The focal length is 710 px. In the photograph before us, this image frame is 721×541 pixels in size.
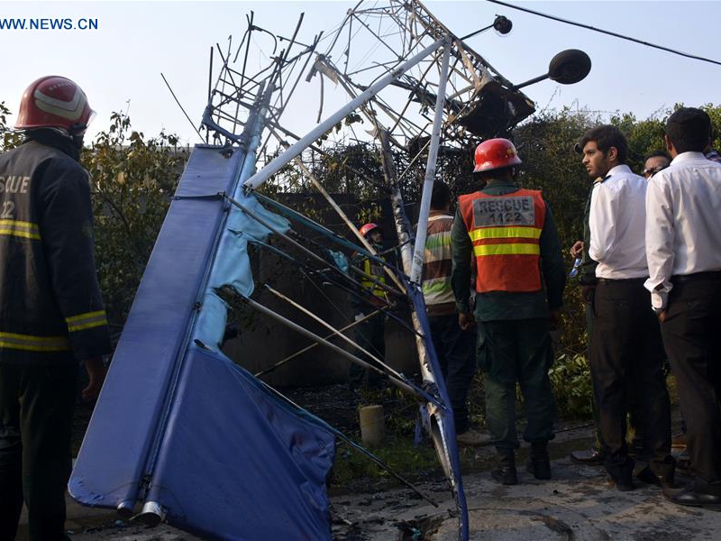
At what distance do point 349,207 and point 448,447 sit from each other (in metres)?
5.13

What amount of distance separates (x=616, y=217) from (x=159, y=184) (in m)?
3.68

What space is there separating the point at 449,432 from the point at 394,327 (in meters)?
5.10

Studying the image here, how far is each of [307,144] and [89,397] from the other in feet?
5.27

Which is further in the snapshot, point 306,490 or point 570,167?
point 570,167

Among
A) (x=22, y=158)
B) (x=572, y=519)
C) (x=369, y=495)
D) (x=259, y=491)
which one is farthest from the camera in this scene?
(x=369, y=495)

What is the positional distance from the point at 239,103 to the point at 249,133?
11.1 inches

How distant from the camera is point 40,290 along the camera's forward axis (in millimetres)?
2846

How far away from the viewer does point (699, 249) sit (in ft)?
11.8

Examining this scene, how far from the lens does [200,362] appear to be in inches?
100

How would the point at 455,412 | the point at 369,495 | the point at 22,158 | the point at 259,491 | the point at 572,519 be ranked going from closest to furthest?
the point at 259,491 → the point at 22,158 → the point at 572,519 → the point at 369,495 → the point at 455,412

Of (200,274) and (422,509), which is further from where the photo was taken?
(422,509)

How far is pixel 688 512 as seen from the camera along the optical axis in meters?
3.55

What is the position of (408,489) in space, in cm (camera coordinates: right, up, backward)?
(29, -132, -430)

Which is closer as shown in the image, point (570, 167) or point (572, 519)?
point (572, 519)

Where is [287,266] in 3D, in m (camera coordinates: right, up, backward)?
(-0.75, 0.04, -7.38)

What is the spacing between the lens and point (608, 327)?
4.09m

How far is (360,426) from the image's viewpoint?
5.74m

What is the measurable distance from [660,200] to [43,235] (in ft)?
9.69

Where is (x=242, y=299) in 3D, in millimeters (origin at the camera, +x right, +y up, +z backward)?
(-474, -118, -2883)

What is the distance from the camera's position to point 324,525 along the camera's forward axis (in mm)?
2594

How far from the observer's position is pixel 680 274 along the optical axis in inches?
143

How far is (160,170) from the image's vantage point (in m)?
5.99
